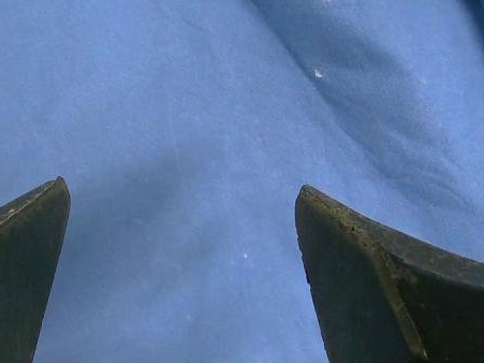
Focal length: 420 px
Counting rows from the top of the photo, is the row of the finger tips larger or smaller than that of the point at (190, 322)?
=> The row number is smaller for the finger tips.
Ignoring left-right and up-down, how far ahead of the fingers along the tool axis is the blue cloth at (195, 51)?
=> Around 4.2in forward.
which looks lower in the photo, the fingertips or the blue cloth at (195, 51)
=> In the photo, the fingertips appear lower than the blue cloth at (195, 51).
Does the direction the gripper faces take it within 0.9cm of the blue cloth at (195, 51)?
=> no
